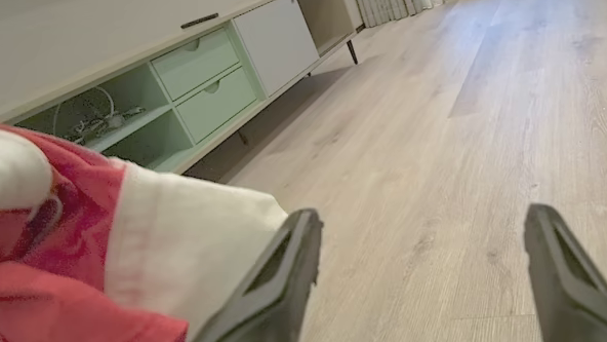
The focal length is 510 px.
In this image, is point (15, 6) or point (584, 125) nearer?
point (584, 125)

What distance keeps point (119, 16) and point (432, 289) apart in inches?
65.14

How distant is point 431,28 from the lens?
3.023 meters

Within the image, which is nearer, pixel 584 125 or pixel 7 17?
pixel 584 125

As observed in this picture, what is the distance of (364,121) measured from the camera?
1.910 metres

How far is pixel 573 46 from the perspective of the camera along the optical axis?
1.739 m

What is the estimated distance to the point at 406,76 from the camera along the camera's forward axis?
2254mm

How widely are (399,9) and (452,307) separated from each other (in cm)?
328.0

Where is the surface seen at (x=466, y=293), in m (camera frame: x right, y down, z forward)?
(0.279, 0.213, 0.861)

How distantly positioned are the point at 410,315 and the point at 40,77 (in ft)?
4.757

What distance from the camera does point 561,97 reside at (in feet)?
4.580

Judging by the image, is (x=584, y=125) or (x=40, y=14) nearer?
(x=584, y=125)

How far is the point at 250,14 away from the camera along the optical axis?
204.2 cm

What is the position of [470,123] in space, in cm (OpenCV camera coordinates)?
(50.6, -14.1, 149.8)

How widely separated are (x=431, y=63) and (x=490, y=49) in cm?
29.1

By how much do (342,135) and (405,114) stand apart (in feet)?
0.789

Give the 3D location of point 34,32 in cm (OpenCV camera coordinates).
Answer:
(-82.6, -43.9, 179.3)

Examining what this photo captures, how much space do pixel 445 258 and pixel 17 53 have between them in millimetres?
1460

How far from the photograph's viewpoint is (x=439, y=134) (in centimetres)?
151.8

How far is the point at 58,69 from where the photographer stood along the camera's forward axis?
1.842 meters

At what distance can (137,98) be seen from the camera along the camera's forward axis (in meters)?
1.735
